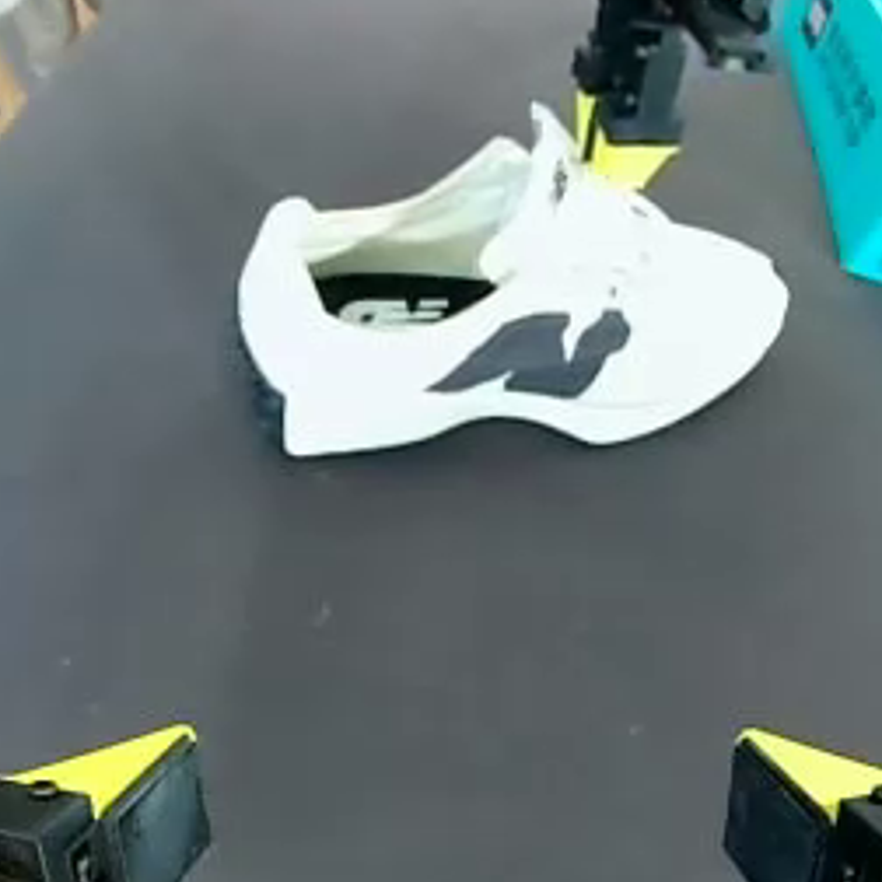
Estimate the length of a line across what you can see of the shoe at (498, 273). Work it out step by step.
Real size ≈ 13.4 cm
Opposite edges: (461, 169), (555, 429)
Size in the image = sqrt((555 - 461)^2 + (429 - 169)^2) = 276 px
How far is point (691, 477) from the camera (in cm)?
37.9
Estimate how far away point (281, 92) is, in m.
0.481
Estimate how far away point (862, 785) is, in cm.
8.2
